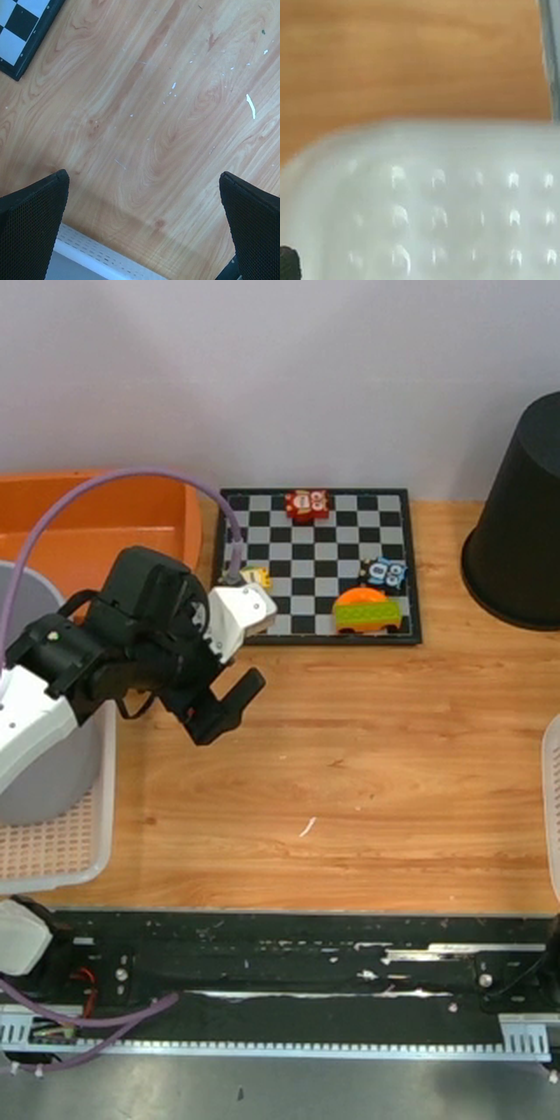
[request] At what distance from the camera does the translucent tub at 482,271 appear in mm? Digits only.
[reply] 271
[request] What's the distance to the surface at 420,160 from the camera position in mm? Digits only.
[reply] 277
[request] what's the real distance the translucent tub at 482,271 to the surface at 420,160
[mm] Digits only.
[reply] 59
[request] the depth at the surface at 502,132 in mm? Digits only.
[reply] 287
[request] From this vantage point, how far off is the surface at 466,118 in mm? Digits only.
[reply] 437
